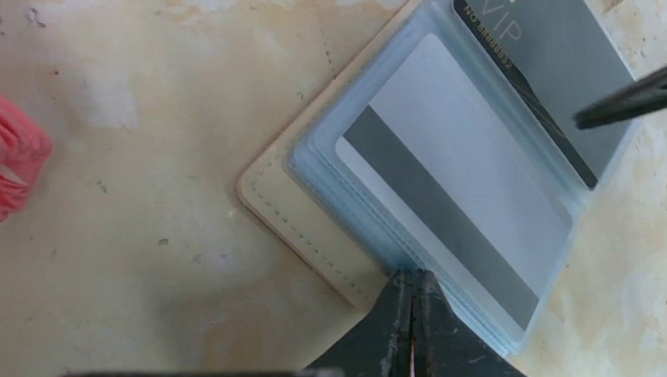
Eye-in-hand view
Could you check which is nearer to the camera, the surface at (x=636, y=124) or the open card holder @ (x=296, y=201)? open card holder @ (x=296, y=201)
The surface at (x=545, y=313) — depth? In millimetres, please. 180
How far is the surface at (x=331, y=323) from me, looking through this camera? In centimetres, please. 14.4
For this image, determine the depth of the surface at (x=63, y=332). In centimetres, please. 11.8
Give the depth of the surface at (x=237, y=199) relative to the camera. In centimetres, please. 13.7
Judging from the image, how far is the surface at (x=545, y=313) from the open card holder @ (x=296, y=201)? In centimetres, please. 10.4
